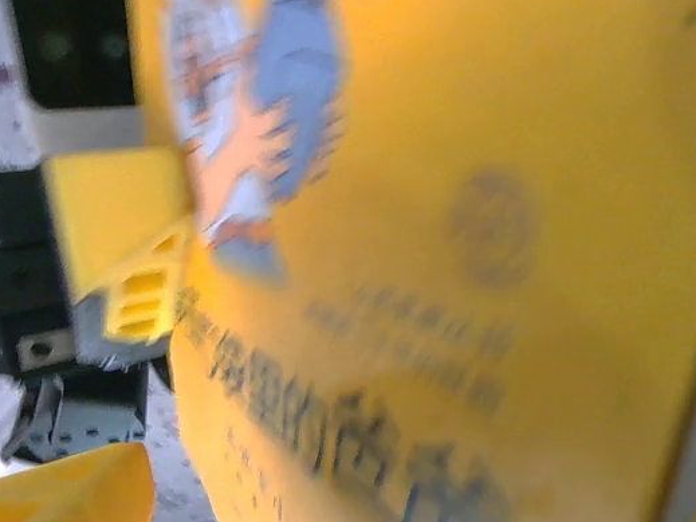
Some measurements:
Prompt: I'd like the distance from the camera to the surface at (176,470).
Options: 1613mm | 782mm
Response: 782mm

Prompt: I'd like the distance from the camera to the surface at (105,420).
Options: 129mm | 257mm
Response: 257mm

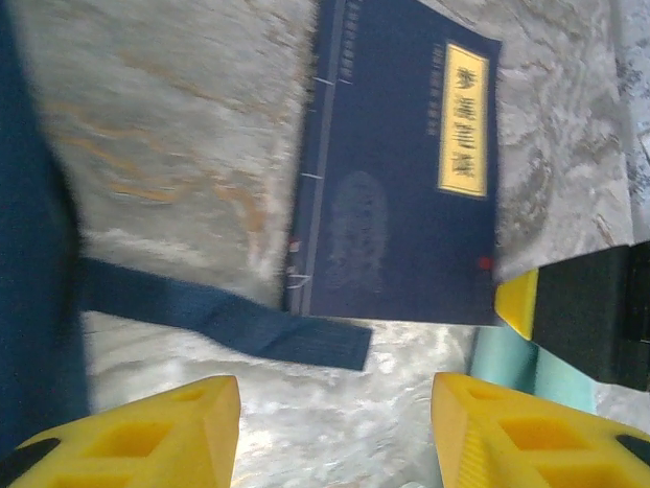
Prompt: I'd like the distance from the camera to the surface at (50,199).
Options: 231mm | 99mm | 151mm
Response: 151mm

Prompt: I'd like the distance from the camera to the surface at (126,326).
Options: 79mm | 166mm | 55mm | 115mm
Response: 166mm

